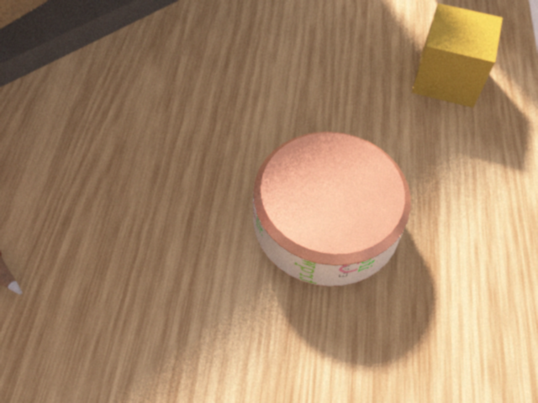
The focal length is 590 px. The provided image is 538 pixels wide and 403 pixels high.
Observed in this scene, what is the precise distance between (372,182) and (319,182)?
29 millimetres

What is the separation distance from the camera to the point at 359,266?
0.30 meters

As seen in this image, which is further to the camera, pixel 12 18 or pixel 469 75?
pixel 12 18

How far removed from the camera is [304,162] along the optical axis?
325mm

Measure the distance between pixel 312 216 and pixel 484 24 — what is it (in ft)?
0.59

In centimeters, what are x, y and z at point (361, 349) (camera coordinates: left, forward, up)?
(-4.8, 30.5, -7.7)

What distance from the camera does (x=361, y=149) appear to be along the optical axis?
0.33m

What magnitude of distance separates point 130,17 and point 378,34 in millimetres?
180

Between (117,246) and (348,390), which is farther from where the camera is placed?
(117,246)

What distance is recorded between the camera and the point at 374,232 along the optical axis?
30.2 centimetres

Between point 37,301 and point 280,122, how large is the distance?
182mm

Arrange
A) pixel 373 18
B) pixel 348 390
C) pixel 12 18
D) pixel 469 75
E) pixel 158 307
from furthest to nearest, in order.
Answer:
pixel 373 18 > pixel 12 18 > pixel 469 75 > pixel 158 307 > pixel 348 390

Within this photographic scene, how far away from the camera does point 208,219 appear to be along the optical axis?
1.131 ft

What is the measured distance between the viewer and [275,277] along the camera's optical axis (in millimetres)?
326

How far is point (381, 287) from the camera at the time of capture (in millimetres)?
324

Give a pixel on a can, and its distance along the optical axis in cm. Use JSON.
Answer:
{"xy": [329, 208], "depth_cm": 30.9}

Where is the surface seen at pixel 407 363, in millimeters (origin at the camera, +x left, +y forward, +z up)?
(-71, 302, -83)

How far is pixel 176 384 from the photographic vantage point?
11.58 inches
